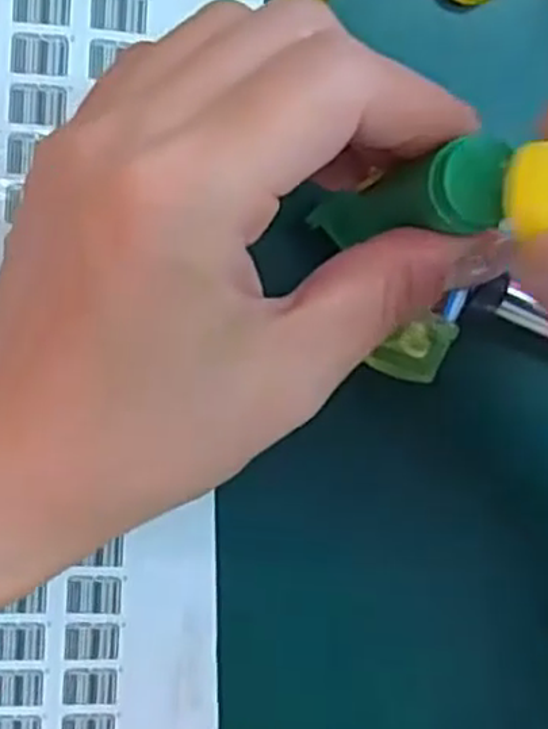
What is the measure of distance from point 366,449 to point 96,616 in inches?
3.58

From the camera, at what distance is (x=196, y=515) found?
0.810ft

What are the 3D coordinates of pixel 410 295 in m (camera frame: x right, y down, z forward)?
(0.027, -0.014, 0.183)

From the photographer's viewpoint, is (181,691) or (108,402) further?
(181,691)

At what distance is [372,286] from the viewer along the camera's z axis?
178 mm

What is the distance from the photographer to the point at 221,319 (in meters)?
0.159

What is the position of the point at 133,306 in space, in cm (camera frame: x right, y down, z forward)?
(-2.4, -1.0, 14.9)

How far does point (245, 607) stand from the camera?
25.5cm

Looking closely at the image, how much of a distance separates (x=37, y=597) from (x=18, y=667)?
20mm

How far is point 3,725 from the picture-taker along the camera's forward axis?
24.0 cm

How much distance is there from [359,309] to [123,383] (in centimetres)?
5.1

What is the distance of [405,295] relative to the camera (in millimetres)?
182

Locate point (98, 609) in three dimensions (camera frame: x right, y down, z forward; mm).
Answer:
(-48, 67, 241)

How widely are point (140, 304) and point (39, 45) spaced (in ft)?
0.368

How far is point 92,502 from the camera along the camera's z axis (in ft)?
0.550

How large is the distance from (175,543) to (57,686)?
0.165 feet

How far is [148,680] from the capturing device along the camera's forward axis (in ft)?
0.812

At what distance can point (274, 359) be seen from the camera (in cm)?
17.3

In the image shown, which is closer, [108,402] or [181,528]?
[108,402]

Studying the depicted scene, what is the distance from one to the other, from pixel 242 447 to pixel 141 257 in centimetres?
5.0
